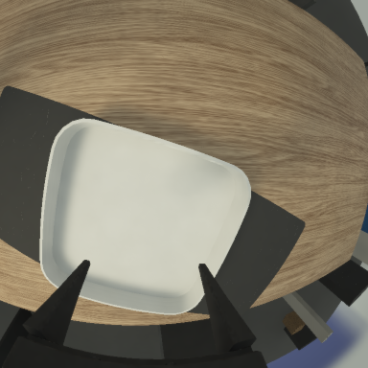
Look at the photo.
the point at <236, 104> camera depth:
24.1 centimeters
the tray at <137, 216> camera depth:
23.8 centimeters
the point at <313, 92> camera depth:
27.1 centimeters
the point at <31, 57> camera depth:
15.5 centimeters
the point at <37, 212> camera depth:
20.5 centimeters
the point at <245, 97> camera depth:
24.2 centimeters
